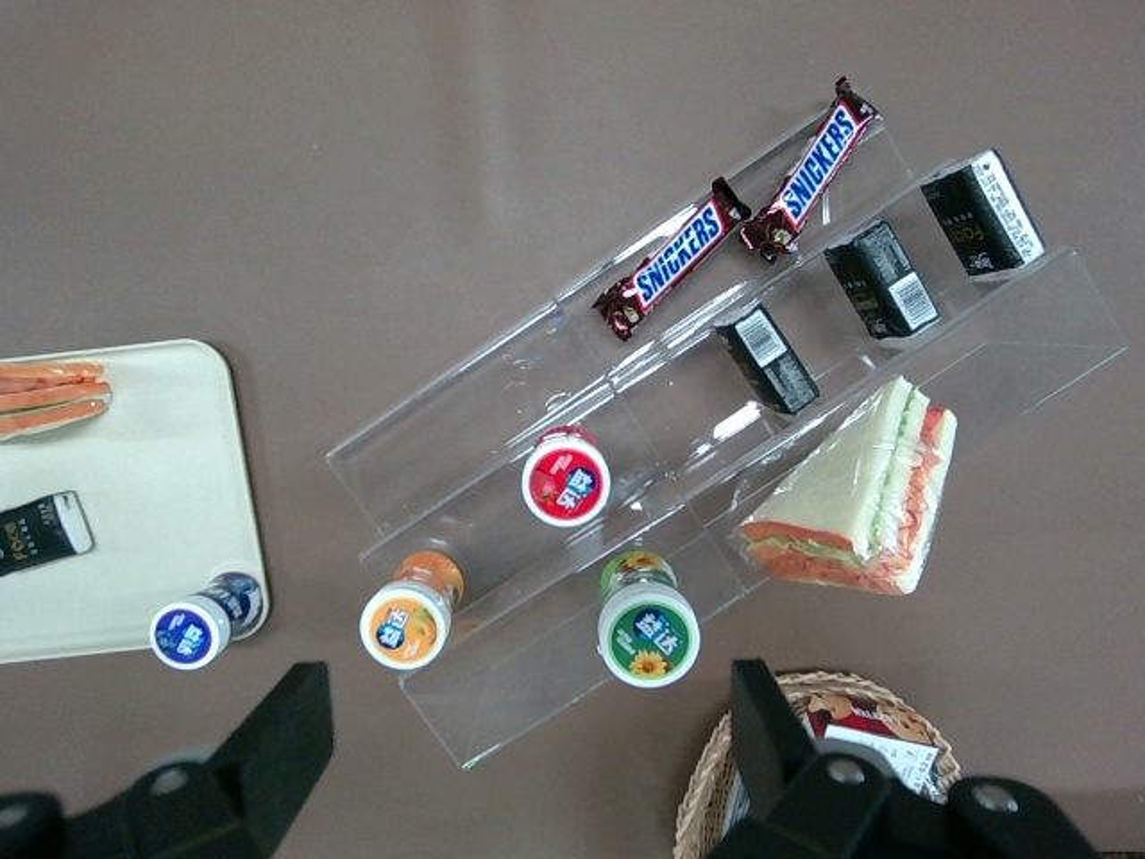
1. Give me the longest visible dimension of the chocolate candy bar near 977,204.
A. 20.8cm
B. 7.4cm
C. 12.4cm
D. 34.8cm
B.
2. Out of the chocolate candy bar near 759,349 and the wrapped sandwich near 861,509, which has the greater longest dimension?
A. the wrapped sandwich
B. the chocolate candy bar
A.
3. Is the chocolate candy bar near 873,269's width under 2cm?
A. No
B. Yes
A.
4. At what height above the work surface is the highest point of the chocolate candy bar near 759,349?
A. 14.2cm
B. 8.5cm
A.
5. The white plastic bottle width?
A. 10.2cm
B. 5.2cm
B.
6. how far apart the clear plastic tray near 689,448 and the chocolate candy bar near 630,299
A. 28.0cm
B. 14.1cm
B.
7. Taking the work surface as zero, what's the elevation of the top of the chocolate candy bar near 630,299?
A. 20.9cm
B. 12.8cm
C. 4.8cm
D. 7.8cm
C.
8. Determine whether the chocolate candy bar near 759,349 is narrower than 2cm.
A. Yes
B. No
B.
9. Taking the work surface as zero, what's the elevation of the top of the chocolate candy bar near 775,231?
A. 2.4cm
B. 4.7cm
B.
